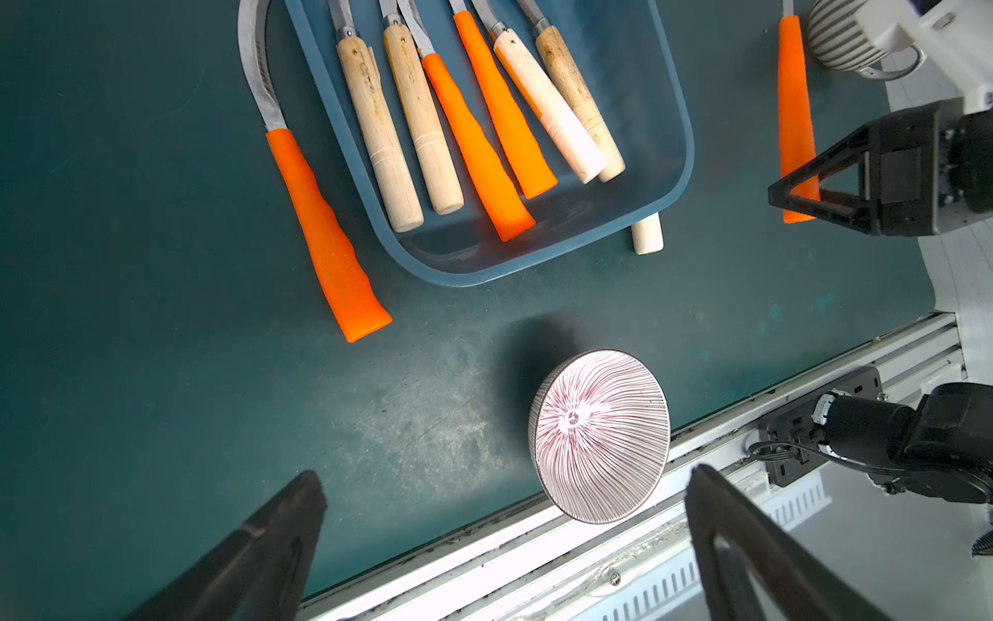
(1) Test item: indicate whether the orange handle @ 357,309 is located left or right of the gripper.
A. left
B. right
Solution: A
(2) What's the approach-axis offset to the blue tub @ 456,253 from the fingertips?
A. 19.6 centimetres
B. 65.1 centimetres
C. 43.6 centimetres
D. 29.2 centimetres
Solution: A
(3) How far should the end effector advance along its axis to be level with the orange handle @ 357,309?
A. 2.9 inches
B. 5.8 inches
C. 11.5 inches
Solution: B
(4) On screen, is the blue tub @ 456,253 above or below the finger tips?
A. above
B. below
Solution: A
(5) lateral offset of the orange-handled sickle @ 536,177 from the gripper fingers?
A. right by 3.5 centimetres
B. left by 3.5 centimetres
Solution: A
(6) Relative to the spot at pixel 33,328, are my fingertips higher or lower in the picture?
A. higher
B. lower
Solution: B
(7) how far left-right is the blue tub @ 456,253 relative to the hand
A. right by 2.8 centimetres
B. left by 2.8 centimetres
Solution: B
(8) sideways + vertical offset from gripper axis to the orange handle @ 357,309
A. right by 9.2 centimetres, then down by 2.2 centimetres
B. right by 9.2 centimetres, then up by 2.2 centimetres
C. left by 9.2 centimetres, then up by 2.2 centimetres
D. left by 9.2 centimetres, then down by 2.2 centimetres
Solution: D
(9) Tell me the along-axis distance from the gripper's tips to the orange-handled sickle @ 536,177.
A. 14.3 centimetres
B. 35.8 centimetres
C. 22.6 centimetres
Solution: C
